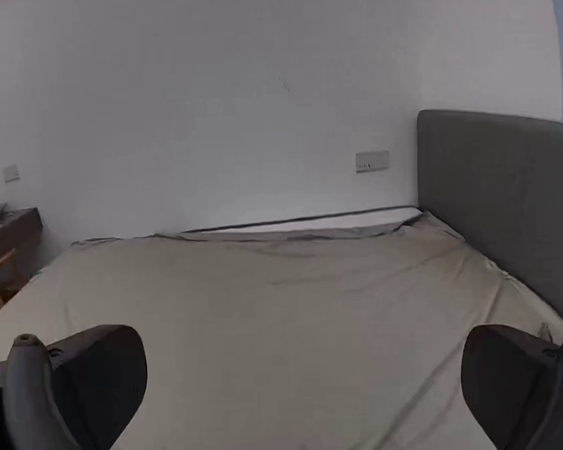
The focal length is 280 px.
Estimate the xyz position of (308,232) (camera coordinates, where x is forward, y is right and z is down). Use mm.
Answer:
(1250, 117, 36)

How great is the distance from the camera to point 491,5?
562 mm

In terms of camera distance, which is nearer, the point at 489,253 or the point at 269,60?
the point at 489,253

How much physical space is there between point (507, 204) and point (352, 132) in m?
0.781

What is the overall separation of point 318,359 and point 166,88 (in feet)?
4.115

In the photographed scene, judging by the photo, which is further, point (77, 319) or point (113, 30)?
point (113, 30)

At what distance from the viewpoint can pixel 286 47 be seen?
3.621 feet

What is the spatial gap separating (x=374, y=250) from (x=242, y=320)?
56.2cm

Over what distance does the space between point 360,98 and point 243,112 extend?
553mm

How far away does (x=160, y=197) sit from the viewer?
1.371 m

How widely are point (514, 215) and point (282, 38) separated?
116.7 centimetres

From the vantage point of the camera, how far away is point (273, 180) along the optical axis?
1.355 meters

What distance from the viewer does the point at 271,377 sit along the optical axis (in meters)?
0.590

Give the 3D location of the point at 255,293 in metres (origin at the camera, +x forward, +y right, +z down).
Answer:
(0.902, -0.084, 0.221)

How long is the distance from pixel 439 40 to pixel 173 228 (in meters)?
1.689

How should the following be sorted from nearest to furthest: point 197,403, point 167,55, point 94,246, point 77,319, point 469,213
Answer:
point 197,403 → point 77,319 → point 469,213 → point 167,55 → point 94,246

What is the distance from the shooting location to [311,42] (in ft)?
3.596

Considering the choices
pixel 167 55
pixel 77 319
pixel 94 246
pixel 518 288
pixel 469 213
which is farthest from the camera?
pixel 94 246

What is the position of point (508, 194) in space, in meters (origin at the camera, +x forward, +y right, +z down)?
(0.689, 0.703, -0.080)

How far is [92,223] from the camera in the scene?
142.1 cm

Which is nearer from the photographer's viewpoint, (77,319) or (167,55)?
(77,319)

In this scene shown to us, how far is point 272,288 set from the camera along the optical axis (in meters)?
0.917

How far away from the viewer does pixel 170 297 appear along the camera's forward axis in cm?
91.7
